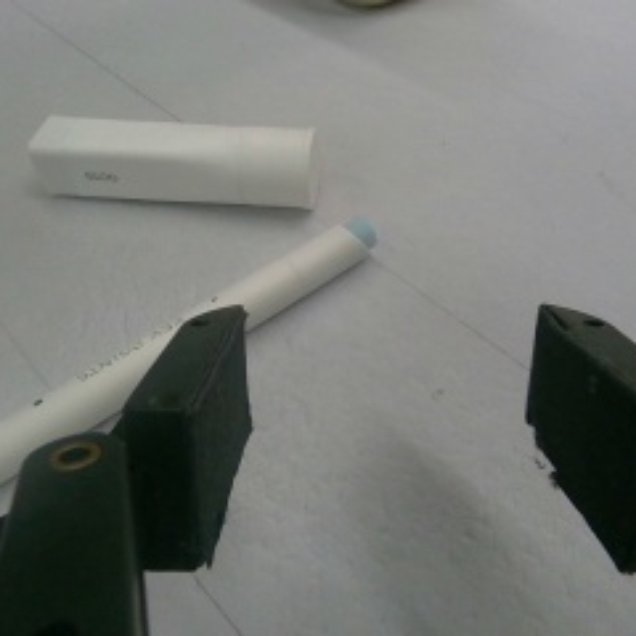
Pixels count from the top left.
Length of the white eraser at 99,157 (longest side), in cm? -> 8.8
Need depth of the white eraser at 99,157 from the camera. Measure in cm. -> 17.4
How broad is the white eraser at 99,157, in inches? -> 0.9
